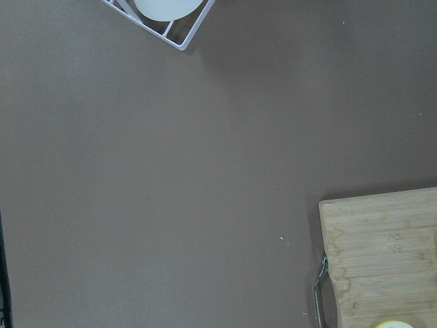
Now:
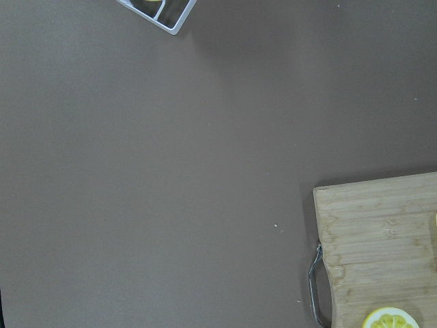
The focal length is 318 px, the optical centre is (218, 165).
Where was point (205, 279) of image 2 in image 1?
[212, 290]
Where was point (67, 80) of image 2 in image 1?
[78, 94]
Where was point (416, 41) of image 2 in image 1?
[421, 57]
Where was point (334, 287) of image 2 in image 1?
[339, 300]
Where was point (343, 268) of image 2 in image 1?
[349, 281]
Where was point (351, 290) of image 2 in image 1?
[357, 303]
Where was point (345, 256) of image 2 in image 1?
[351, 269]
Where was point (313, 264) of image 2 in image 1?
[318, 277]
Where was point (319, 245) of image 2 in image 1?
[325, 258]
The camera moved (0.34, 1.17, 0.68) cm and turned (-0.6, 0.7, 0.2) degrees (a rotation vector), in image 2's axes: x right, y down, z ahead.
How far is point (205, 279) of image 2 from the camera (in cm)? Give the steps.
Same point in image 1: (212, 290)
Lens distortion: small
With the camera's turn undone = (212, 290) rotated by (0.6, -0.7, -0.2) degrees = (209, 286)
Shift in y = 286 - 279 = 7 px, too small to triangulate
Estimated depth ≈ 37.1 cm
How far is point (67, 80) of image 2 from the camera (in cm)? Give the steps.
Same point in image 1: (78, 94)
Lens distortion: small
With the camera's turn undone = (78, 94) rotated by (0.6, -0.7, -0.2) degrees = (73, 91)
Shift in y = 91 - 80 = 11 px
Pixels from centre = 91 - 165 = -74 px
Depth = (focal length × move down - pixels from centre × move ahead) / shift = (318 × 1.17 - (-74) × 0.68) / 11 = (372.06 - (-50.32)) / 11 = 422.38 / 11 = 38.4 cm
